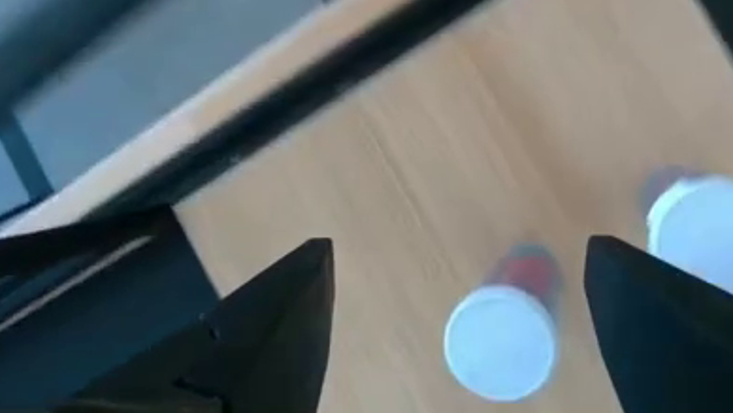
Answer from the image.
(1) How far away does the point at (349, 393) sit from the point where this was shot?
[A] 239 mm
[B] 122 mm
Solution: A
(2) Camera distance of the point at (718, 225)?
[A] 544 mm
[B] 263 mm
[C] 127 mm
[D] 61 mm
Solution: C
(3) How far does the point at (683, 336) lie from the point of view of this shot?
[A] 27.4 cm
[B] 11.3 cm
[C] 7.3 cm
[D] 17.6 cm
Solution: C
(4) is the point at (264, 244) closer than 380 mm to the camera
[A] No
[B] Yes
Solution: B
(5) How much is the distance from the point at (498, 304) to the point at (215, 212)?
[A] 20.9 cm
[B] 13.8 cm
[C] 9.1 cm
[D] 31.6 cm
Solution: B
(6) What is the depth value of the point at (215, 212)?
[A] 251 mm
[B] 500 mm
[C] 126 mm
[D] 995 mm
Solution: A
